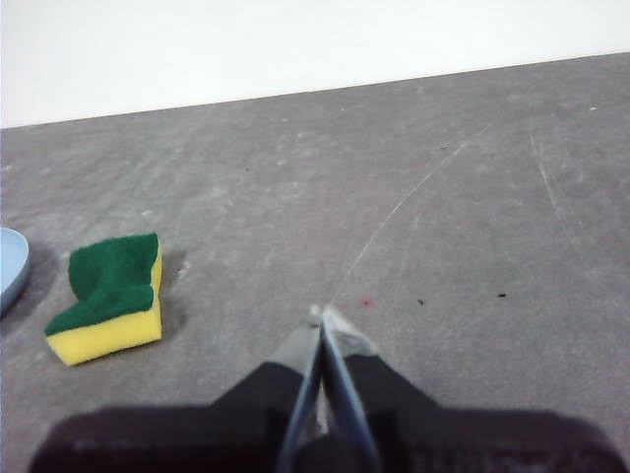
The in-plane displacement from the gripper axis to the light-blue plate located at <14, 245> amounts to 27.5 centimeters to the left and 8.0 centimeters down.
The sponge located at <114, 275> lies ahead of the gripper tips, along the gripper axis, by 17.1 centimeters.
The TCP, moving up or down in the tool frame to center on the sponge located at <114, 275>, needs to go 6.9 centimeters down.
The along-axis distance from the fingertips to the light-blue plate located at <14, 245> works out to 25.3 centimeters.
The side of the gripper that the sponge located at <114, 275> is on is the left.
